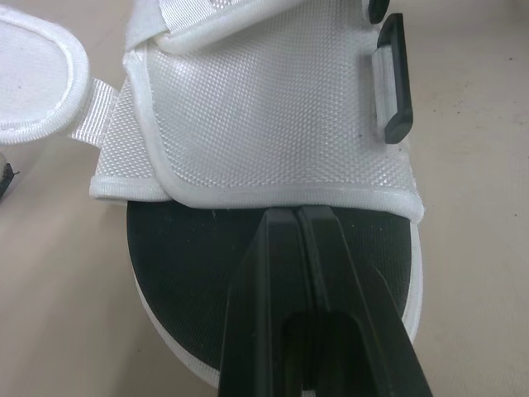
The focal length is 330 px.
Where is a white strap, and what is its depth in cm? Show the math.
Location: (92, 121)
Edge pixels: (84, 141), (110, 86)
Size in pixels = √((110 - 84)² + (141 - 86)²) = 61 px
Physical size ≈ 2.3 cm
Depth = focal length × physical size / size in pixels = 330 × 2.3 / 61 = 12.4 cm
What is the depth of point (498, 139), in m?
0.115
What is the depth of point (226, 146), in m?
0.110
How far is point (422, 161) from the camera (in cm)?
10.5
